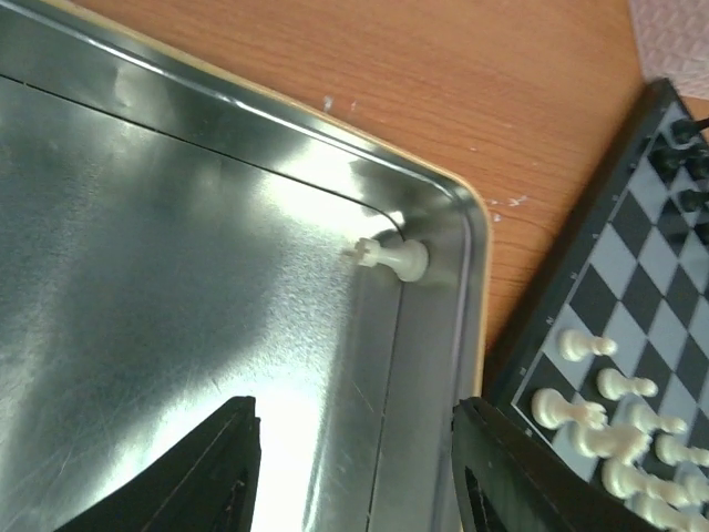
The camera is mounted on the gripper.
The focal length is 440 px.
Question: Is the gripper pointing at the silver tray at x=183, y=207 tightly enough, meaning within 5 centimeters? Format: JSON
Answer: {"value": false}

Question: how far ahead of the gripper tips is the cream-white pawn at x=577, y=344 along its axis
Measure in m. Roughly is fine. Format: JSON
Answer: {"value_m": 0.11}

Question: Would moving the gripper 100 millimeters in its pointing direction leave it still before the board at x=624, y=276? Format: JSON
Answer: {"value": true}

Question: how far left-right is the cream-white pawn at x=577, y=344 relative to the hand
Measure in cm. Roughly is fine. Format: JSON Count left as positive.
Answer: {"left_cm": -11}

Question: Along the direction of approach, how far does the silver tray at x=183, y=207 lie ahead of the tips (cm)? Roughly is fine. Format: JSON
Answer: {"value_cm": 8}

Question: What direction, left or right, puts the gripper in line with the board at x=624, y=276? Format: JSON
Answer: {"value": "right"}

